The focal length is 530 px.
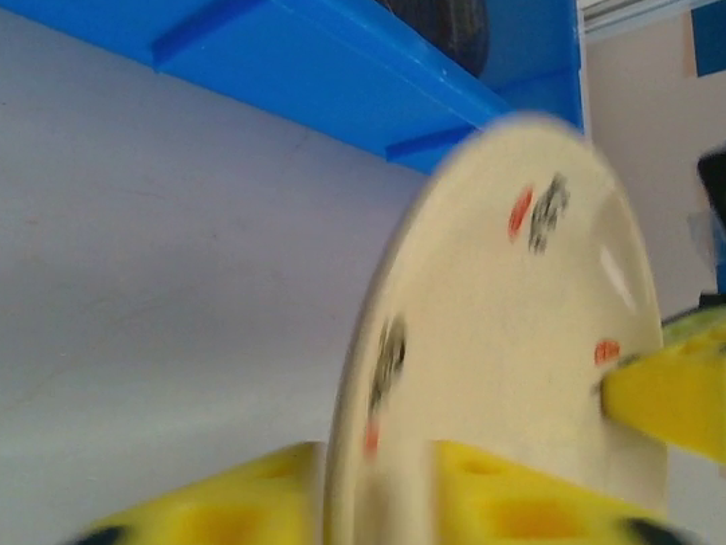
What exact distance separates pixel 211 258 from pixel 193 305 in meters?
0.022

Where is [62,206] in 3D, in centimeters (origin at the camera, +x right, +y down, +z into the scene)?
(-10.3, -2.3, 18.0)

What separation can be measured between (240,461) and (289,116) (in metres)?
0.163

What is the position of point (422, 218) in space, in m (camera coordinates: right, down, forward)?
(0.010, -0.009, 0.092)

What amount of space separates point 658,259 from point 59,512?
2.428 ft

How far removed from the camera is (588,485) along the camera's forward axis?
0.164 meters

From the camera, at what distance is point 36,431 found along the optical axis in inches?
6.59

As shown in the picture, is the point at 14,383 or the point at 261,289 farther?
the point at 261,289

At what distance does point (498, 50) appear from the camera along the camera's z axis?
1.220 ft

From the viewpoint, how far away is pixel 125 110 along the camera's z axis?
0.201 meters

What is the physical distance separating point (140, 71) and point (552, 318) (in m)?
0.178

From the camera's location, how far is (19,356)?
16.6 cm

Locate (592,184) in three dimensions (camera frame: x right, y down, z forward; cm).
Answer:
(6.5, -2.5, 14.8)

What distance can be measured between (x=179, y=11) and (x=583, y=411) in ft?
0.591

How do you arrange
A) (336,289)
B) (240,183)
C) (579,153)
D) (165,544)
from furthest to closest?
(336,289)
(240,183)
(579,153)
(165,544)

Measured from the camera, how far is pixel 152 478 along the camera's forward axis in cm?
19.6

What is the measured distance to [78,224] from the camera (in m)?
0.183

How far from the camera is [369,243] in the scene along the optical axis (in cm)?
30.7

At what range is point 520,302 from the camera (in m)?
0.142

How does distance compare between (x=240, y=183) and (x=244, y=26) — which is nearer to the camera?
(x=244, y=26)

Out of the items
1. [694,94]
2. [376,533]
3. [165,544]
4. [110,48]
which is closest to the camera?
[165,544]

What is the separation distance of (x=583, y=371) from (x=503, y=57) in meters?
0.275

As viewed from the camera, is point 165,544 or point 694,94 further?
point 694,94
